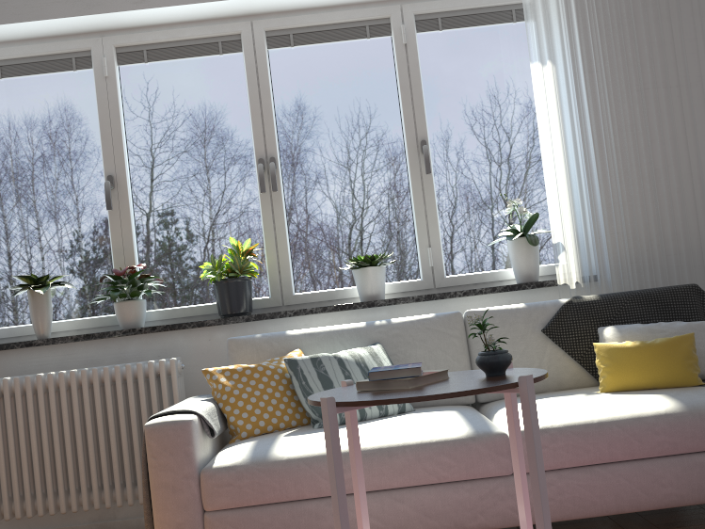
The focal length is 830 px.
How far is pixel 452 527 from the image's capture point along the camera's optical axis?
2748 mm

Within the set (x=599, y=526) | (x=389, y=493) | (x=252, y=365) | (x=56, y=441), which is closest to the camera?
(x=389, y=493)

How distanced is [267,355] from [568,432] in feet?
4.44

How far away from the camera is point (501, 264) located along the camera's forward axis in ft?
13.8

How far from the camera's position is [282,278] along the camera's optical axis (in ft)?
13.7

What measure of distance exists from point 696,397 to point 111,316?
272 centimetres

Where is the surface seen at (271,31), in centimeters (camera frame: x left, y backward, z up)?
(41, -426, 118)

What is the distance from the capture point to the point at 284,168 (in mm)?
4236

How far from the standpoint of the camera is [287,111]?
4257mm

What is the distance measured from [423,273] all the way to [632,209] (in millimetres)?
1042

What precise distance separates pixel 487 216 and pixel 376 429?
162cm

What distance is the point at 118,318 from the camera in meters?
3.98

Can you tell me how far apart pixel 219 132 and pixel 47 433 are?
1.66m

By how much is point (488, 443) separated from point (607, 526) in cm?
65

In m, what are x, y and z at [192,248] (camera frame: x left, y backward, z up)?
(0.80, -4.21, 0.08)

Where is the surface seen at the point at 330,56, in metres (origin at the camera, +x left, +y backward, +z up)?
(0.11, -4.27, 1.06)

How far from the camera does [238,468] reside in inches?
109

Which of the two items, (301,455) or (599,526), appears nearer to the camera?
(301,455)

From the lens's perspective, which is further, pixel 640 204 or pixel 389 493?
pixel 640 204

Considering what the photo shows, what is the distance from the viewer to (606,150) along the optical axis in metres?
3.91

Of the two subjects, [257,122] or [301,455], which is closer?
[301,455]

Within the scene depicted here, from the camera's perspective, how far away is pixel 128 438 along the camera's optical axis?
12.2ft

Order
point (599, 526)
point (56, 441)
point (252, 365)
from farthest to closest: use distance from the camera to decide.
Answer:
1. point (56, 441)
2. point (252, 365)
3. point (599, 526)
